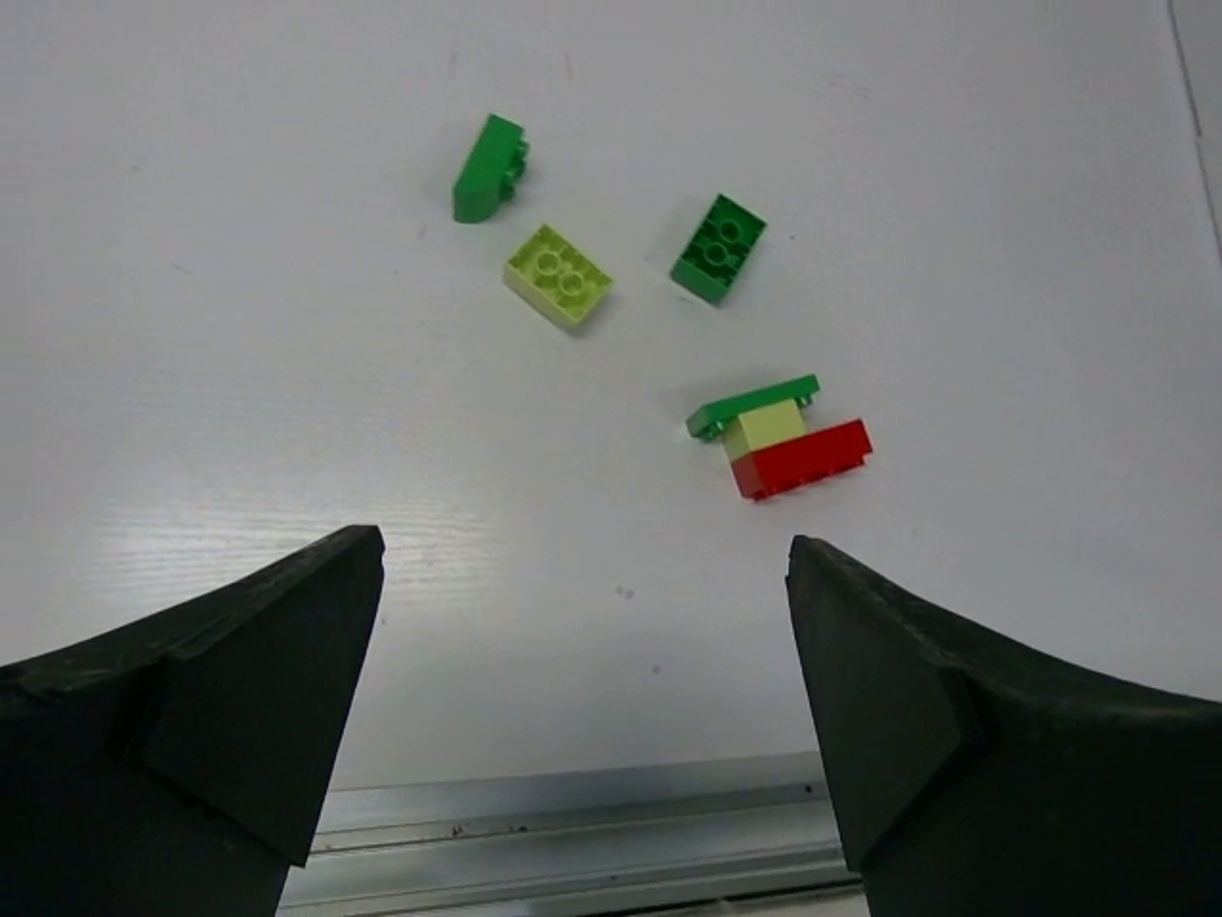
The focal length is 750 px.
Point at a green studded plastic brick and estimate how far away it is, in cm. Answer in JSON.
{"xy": [715, 256], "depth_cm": 40.0}
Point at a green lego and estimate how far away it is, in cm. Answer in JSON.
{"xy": [707, 425], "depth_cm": 36.8}
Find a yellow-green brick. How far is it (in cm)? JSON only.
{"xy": [760, 428], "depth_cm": 36.8}
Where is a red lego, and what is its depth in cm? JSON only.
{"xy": [766, 472], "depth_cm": 36.4}
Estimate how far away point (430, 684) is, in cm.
34.7
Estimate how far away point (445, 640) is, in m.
0.352
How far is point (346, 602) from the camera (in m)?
0.132
